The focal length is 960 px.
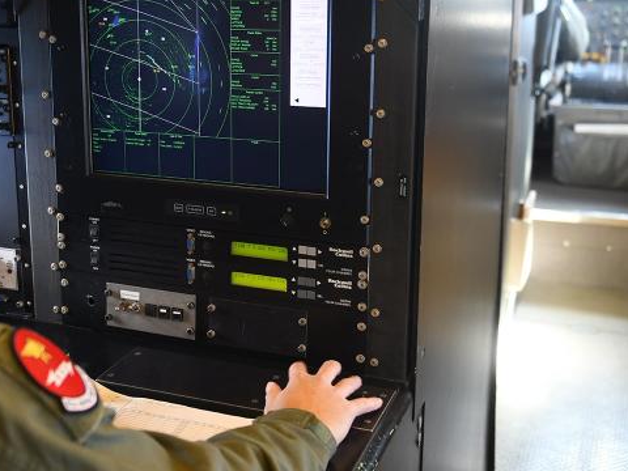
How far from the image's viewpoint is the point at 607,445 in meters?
3.76

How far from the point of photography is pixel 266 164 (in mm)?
1842

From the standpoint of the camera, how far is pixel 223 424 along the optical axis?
1.67 metres

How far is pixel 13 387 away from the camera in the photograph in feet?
3.15

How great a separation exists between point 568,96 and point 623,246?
142 centimetres

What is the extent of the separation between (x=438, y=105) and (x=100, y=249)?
2.51 ft

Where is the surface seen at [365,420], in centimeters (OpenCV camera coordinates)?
(9, 32, 170)

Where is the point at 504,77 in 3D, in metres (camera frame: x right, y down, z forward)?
(0.47, -0.40, 2.48)

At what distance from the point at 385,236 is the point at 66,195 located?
2.29 feet

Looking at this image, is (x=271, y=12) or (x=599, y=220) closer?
(x=271, y=12)

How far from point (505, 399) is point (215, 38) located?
106 inches

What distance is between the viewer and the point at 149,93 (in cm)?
189

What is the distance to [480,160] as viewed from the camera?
228 centimetres

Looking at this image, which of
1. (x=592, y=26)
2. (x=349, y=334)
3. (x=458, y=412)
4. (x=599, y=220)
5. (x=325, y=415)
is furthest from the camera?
(x=592, y=26)

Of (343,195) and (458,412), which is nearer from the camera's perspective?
(343,195)

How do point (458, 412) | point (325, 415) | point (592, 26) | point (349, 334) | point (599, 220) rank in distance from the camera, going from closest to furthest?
point (325, 415), point (349, 334), point (458, 412), point (599, 220), point (592, 26)

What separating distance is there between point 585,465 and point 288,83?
2.36 m

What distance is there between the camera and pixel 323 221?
183 cm

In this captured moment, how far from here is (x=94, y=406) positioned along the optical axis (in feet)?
3.42

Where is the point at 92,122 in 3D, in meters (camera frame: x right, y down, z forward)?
(-0.46, -0.24, 1.96)

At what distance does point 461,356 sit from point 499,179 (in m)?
0.53

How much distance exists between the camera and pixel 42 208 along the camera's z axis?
6.74 ft
